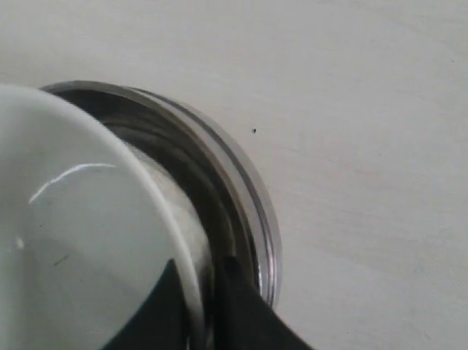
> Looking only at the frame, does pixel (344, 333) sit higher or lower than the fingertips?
Lower
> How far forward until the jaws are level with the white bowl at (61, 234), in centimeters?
About 4.5 centimeters
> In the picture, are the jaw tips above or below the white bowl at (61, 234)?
Below
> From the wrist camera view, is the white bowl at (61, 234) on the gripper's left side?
Yes
